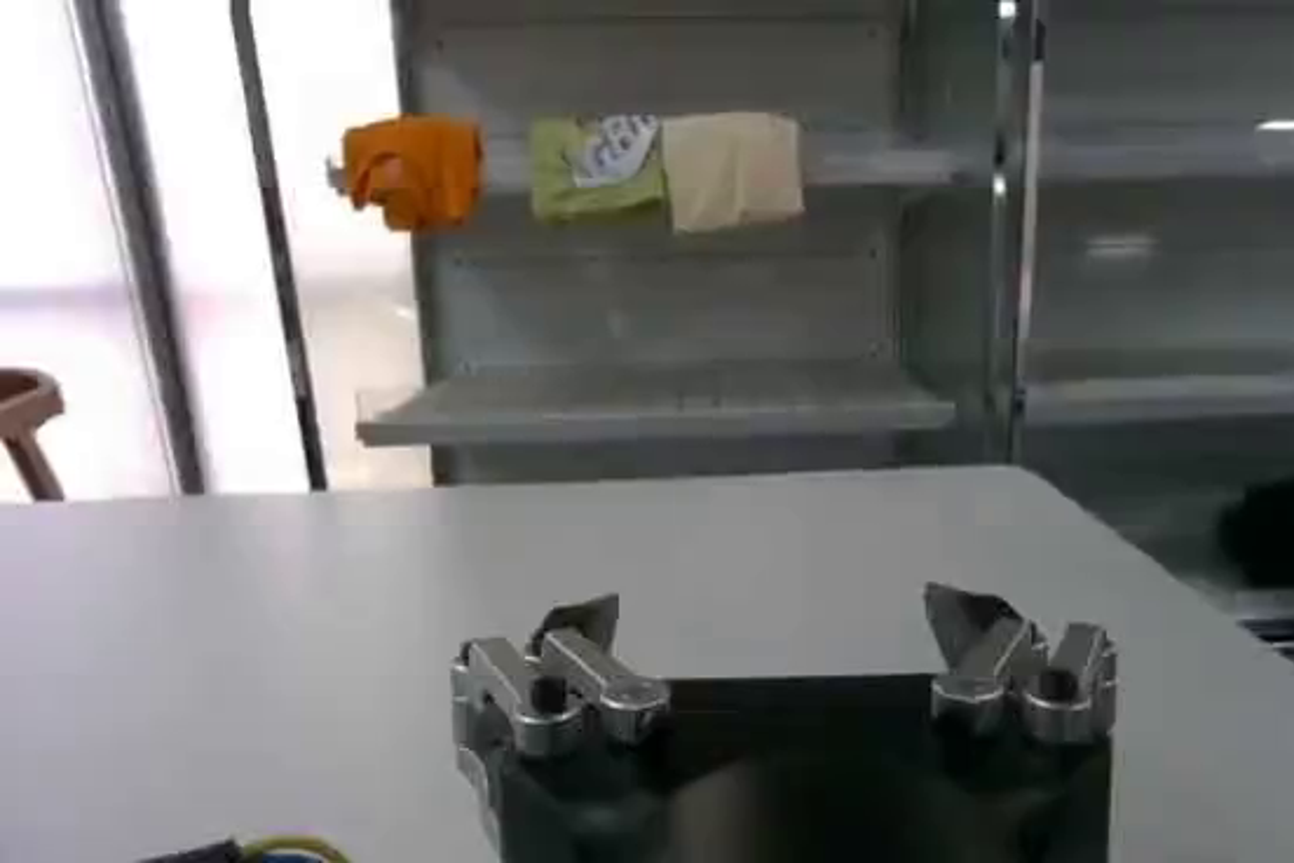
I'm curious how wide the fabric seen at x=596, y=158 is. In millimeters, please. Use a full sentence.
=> The fabric seen at x=596, y=158 measures 175 millimeters across.
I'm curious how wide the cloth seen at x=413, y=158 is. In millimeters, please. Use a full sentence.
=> The cloth seen at x=413, y=158 measures 180 millimeters across.
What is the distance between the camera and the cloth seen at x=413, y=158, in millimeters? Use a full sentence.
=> The cloth seen at x=413, y=158 is at a depth of 1031 millimeters.
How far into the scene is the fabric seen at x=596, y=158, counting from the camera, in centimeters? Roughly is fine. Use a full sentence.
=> Looking through the camera, the fabric seen at x=596, y=158 is about 106 centimeters away.
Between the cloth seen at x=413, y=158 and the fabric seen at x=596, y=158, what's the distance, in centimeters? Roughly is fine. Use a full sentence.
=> The real-world distance between the cloth seen at x=413, y=158 and the fabric seen at x=596, y=158 is approximately 25 centimeters.
